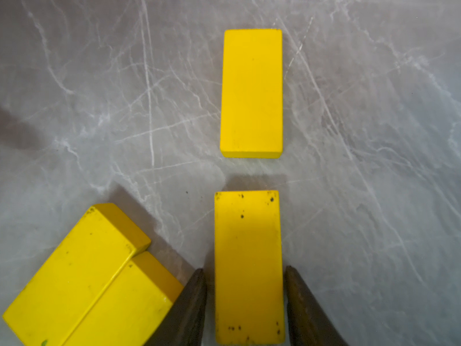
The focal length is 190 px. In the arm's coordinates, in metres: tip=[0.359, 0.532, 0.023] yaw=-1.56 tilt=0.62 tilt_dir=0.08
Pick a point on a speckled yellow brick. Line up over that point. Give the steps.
Speckled yellow brick: pixel (247, 263)
Where the gripper would land: (247, 279)
Error right in the image ≈ 0.000 m
Error up in the image ≈ 0.009 m
Image right, in the arm's axes = (cos(yaw), sin(yaw)) = (cos(-1.56), sin(-1.56)) = (0.011, -1.000)
Image up, in the arm's axes = (-sin(yaw), cos(yaw)) = (1.000, 0.011)
Move = error right × image right + error up × image up = 0.000 × (0.011, -1.000) + 0.009 × (1.000, 0.011) = (0.009, 0.000) m
New position = tip + move = (0.359, 0.532) + (0.009, 0.000) = (0.368, 0.532) m
Length of the move = √(0.009² + 0.000²) = 0.009 m
Lined up before the move (within 0.02 m)? 0.009 < 0.02, so yes
